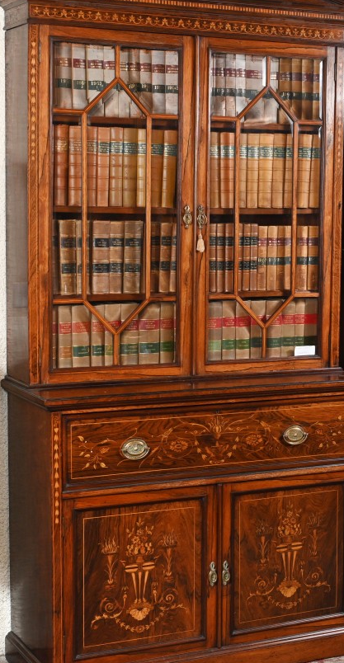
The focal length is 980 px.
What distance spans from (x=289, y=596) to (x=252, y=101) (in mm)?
1820

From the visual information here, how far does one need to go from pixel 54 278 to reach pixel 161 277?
392mm

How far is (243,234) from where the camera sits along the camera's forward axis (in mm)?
3620

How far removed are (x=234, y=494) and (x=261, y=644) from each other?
1.89 feet

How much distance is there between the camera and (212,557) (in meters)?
3.49

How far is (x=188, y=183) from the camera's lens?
3.50 metres

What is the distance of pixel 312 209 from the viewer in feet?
12.2

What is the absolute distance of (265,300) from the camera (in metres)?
3.69

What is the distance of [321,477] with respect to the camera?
365 centimetres

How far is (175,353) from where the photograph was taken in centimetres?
356

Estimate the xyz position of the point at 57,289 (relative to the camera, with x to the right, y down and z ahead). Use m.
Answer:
(-0.39, -0.14, 3.39)

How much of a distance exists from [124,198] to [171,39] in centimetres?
58

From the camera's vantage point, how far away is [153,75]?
11.2 feet

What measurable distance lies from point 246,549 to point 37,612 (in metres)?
0.77

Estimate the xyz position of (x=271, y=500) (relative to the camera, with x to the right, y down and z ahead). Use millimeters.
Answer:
(361, 614, 3575)

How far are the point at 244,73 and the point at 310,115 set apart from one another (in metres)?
0.31

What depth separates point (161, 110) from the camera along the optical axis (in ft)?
11.3

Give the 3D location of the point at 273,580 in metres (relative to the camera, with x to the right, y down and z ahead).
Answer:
(0.37, 0.91, 3.61)
